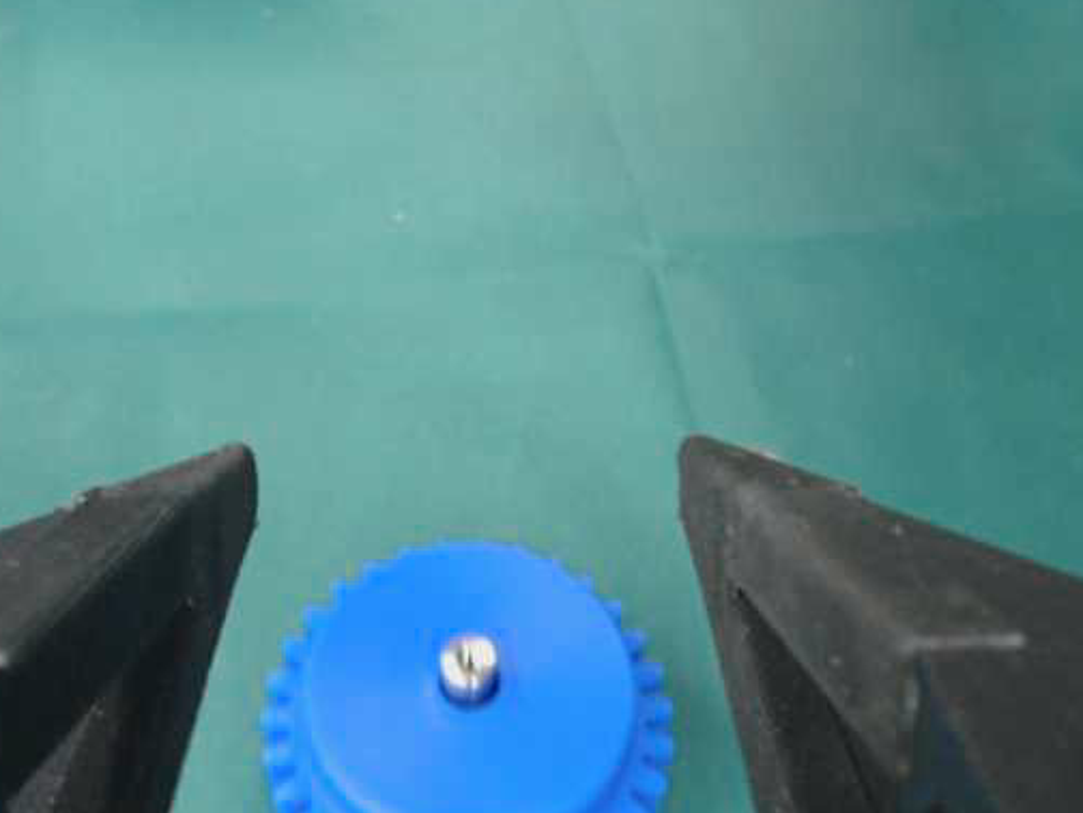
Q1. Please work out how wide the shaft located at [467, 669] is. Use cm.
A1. around 1.2cm

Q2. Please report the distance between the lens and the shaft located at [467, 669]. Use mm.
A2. around 289mm

